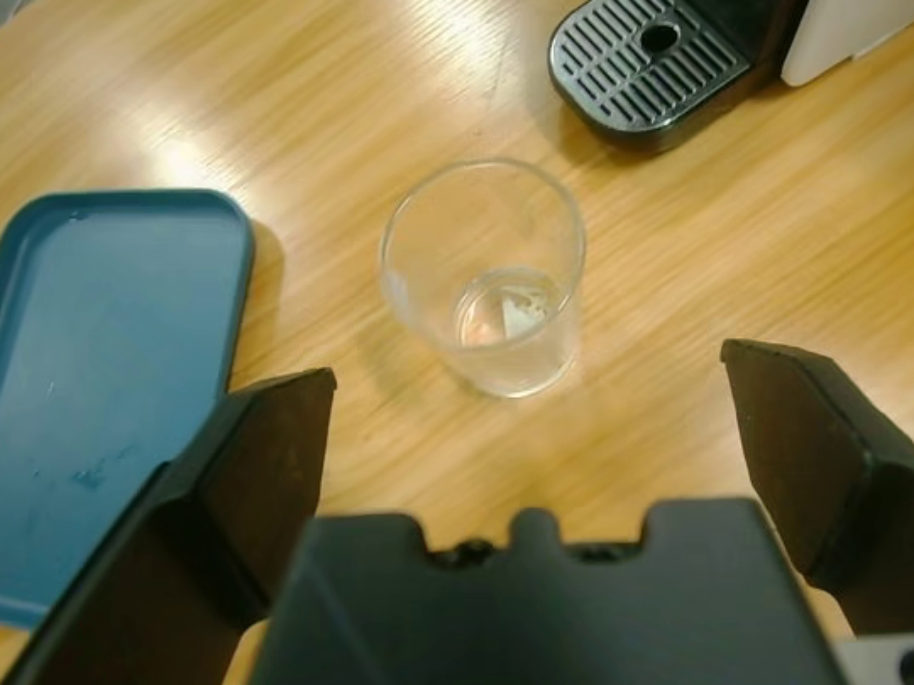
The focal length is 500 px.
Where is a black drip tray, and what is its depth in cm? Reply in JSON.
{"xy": [638, 60], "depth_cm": 24.5}
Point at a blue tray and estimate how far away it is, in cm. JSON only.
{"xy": [110, 305], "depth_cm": 28.3}
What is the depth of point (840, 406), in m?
0.08
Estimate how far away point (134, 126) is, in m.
0.31
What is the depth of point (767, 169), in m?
0.25
